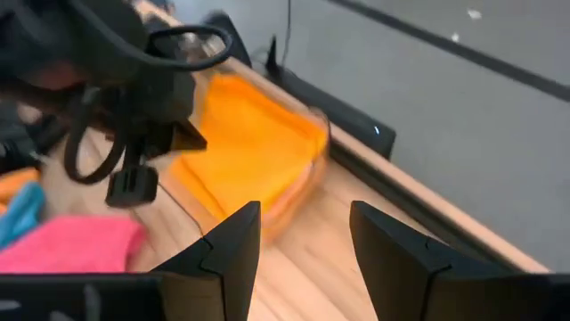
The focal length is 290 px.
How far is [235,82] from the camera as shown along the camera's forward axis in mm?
428

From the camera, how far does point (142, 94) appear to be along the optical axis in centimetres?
24.8

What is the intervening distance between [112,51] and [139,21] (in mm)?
37

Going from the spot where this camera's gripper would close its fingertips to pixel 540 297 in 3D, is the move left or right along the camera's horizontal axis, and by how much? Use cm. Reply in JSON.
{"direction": "right", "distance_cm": 2.3}

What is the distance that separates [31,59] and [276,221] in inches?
10.89

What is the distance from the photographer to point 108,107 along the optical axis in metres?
0.25

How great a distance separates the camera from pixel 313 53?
1701mm

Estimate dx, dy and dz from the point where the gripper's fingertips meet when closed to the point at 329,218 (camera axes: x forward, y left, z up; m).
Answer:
(0.251, -0.046, -0.052)

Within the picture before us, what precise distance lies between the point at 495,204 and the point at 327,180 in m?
1.12

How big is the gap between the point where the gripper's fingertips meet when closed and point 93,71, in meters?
0.17

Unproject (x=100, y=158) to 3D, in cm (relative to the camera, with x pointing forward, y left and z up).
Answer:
(48.5, 31.2, 0.6)

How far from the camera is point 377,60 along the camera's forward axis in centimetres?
158.3

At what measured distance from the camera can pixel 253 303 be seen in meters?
0.34

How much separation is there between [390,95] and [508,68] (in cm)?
56.6

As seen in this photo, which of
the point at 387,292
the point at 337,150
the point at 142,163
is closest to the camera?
the point at 387,292

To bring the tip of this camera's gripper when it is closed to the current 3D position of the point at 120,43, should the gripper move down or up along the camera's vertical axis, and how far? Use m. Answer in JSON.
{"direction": "up", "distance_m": 0.098}

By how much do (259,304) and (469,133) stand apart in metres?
1.33

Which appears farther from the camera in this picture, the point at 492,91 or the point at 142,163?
the point at 492,91

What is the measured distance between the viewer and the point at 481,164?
48.45 inches

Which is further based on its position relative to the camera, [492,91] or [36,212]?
[492,91]

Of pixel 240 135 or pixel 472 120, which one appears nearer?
pixel 240 135

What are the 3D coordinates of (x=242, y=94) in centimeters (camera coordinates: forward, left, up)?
(42.2, 6.2, 9.9)

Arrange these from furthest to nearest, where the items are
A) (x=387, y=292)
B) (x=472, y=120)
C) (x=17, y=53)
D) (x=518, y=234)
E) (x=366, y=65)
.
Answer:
(x=366, y=65)
(x=472, y=120)
(x=518, y=234)
(x=17, y=53)
(x=387, y=292)

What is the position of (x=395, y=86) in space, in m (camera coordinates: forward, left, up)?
(1.487, -0.573, 0.390)

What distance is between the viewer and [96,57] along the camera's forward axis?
181 millimetres

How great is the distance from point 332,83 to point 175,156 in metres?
1.29

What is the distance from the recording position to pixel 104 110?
0.819 feet
